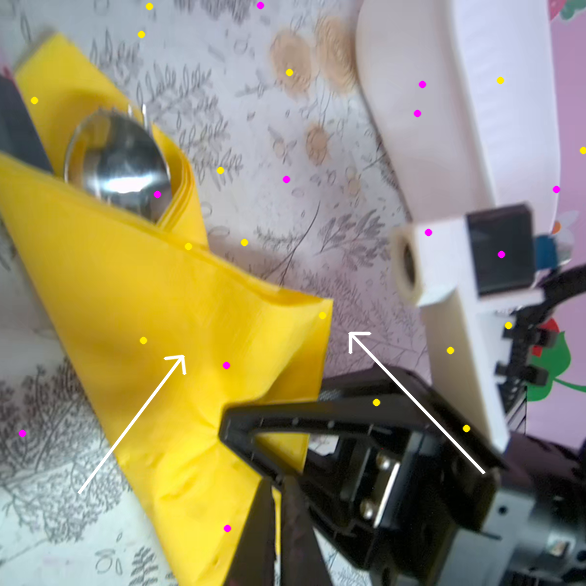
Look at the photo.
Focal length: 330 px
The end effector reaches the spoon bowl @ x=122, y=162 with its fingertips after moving 4.9 cm left, 7.9 cm up and 5.2 cm forward.
